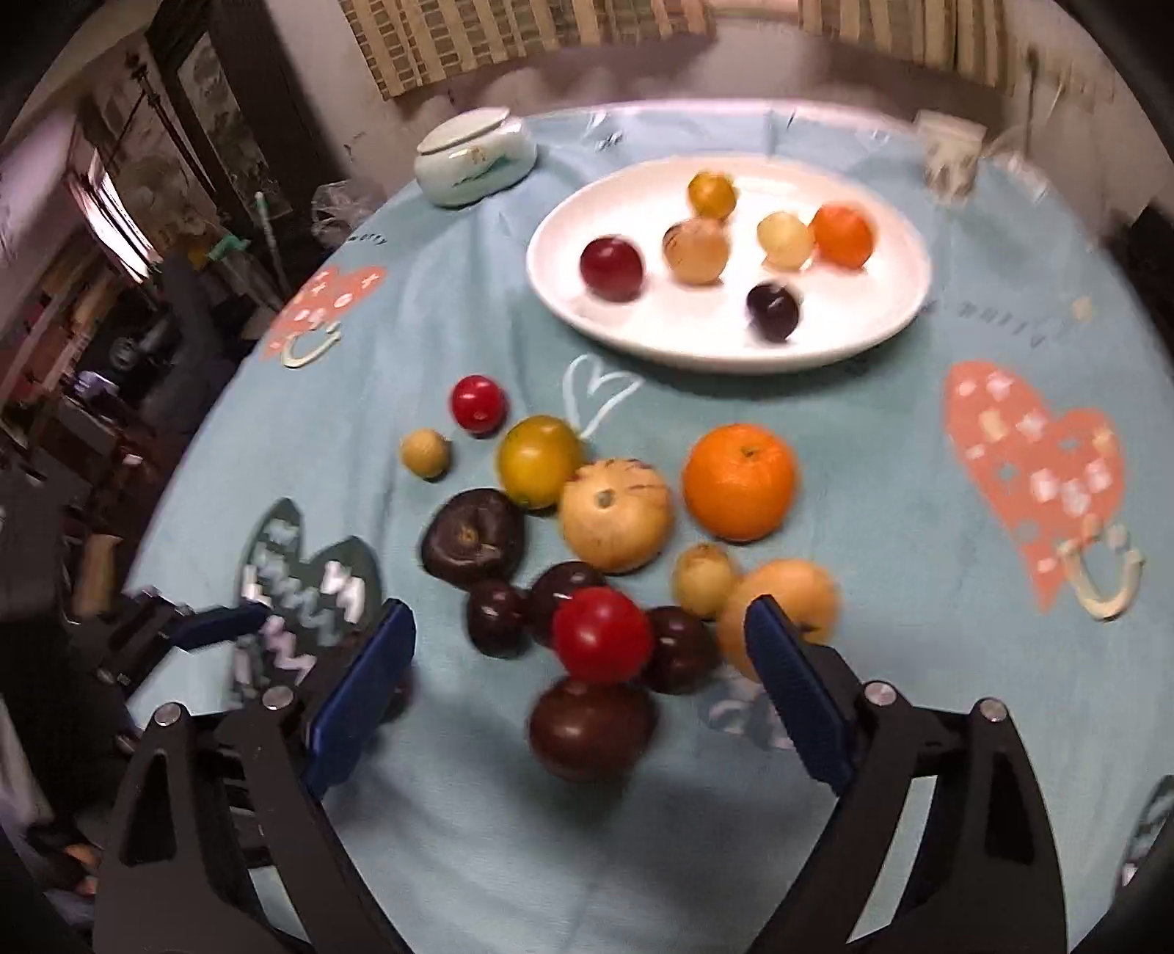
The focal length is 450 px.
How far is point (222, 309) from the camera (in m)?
2.03
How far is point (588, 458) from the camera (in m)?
0.21
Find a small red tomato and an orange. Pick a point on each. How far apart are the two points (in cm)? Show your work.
Small red tomato: pixel (601, 630), depth: about 12.7 cm
Orange: pixel (739, 478), depth: about 15.3 cm
Difference across the image: about 6.7 cm
Depth difference = 15.3 - 12.7 = 2.6 cm
Total distance = sqrt(difference across the image^2 + depth difference^2) = sqrt(6.7^2 + 2.6^2) = 7.2 cm
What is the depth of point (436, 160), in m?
0.35
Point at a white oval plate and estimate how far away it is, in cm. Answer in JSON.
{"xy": [679, 326], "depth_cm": 23.2}
